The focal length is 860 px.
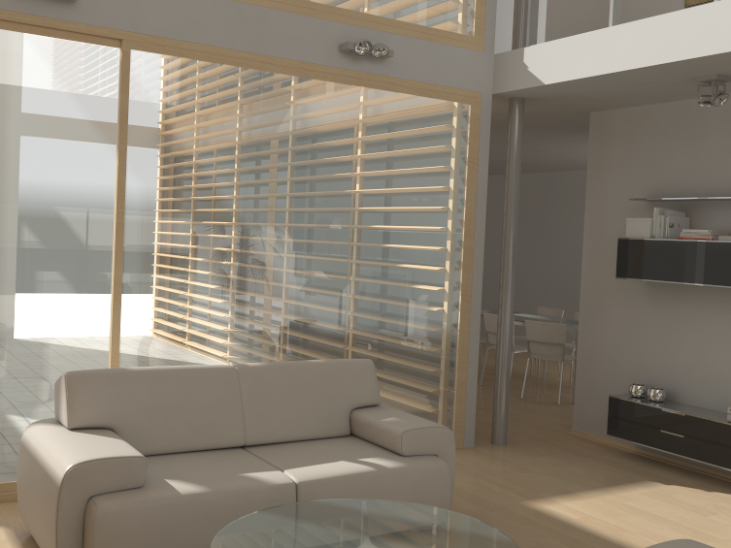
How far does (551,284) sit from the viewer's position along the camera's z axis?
12830mm

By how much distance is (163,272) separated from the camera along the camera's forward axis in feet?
17.3

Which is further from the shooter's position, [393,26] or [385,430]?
[393,26]

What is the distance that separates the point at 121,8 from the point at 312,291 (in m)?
2.11

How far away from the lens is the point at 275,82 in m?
5.56

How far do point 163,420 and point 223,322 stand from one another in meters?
1.20

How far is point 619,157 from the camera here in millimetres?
6826

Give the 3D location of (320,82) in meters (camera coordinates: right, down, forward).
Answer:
(-0.30, -1.27, 5.73)

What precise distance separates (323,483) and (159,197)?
210 cm

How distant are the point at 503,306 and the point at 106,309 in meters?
3.00

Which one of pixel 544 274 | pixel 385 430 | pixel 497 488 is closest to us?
pixel 385 430

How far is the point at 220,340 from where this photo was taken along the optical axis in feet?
18.0

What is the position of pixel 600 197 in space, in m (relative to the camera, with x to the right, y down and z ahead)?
(1.93, -0.63, 6.99)

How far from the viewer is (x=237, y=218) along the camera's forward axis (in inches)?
216

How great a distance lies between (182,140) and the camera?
527 centimetres

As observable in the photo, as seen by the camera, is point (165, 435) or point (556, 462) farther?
point (556, 462)

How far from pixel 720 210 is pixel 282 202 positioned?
10.1 feet

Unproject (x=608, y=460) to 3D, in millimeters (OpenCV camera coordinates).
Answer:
(1806, 1386, 6350)

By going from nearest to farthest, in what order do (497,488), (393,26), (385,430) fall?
(385,430) < (497,488) < (393,26)

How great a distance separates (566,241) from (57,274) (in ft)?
29.4

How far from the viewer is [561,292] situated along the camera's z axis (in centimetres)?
1265

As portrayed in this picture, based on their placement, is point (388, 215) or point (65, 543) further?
point (388, 215)

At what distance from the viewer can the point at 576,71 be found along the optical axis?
18.8ft
